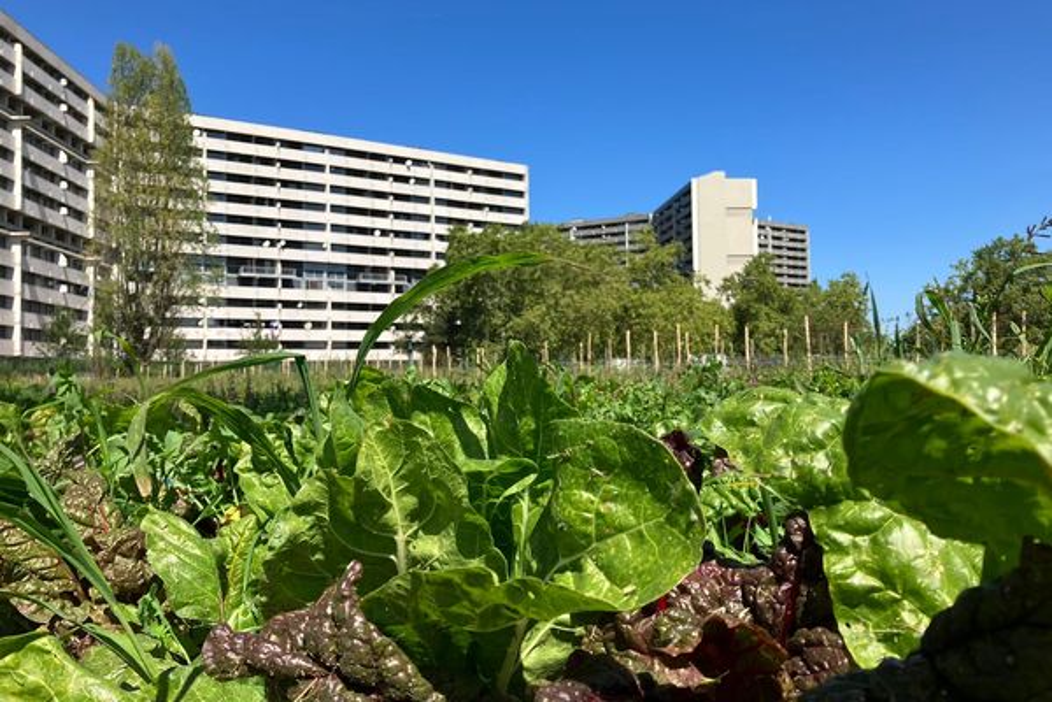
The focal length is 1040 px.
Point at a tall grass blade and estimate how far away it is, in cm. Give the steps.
Pixel: (433, 288)
Opposite edges: (355, 357), (539, 253)
Size in pixels = √((539 - 355)² + (357 - 253)²) = 211 px
Real size ≈ 19.0 cm
Distance = focal length × real size / size in pixels = 1040 × 19.0 / 211 = 93.6 cm
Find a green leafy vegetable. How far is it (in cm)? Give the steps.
Pixel: (888, 576)
Opposite edges: (831, 506), (926, 625)
Size in pixels = √((926 - 831)² + (625 - 506)²) = 152 px
Real size ≈ 13.4 cm
Distance = focal length × real size / size in pixels = 1040 × 13.4 / 152 = 91.7 cm
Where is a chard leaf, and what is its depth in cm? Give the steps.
Pixel: (470, 601)
Opposite edges: (363, 601), (609, 602)
Size in pixels = √((609 - 363)² + (602 - 601)²) = 246 px
Real size ≈ 18.4 cm
Distance = focal length × real size / size in pixels = 1040 × 18.4 / 246 = 77.8 cm
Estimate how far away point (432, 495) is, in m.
0.84
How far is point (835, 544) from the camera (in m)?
0.95
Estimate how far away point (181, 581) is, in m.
1.12
